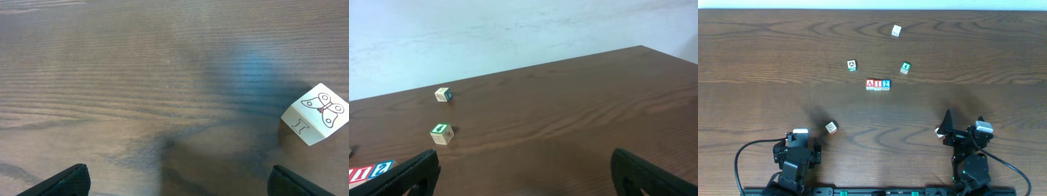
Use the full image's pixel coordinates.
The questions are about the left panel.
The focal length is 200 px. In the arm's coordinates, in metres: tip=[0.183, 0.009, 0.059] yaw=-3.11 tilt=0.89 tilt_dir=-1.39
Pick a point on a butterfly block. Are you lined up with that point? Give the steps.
Butterfly block: at (319, 114)
Going straight down, the gripper lands at: (191, 182)
Gap right in the image ≈ 0.093 m
Gap up in the image ≈ 0.041 m
Image right, in the arm's axes = (cos(yaw), sin(yaw)) = (cos(-3.11), sin(-3.11)) = (-1.000, -0.032)
Image up, in the arm's axes = (-sin(yaw), cos(yaw)) = (0.032, -1.000)
Move = gap right × image right + gap up × image up = 0.093 × (-1.000, -0.032) + 0.041 × (0.032, -1.000) = (-0.092, -0.044) m
Target = tip + move = (0.183, 0.009) + (-0.092, -0.044) = (0.091, -0.035) m
Length of the move = √((-0.092)² + (-0.044)²) = 0.102 m
Lined up (within 0.02 m)? 0.102 ≥ 0.02, so no
